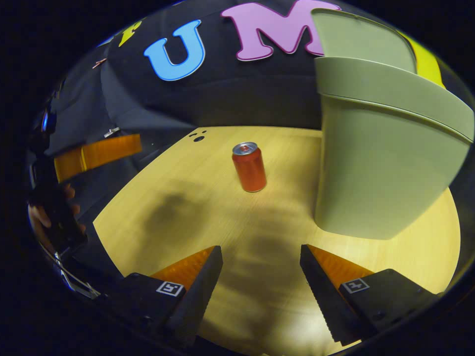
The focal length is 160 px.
The can at (249, 166) is approximately 5.9 cm in width.
The bin at (382, 163) lies at roughly 11.8 cm from the camera.
distance from the bin at (382, 163) to the can at (249, 166) is roughly 24.3 cm
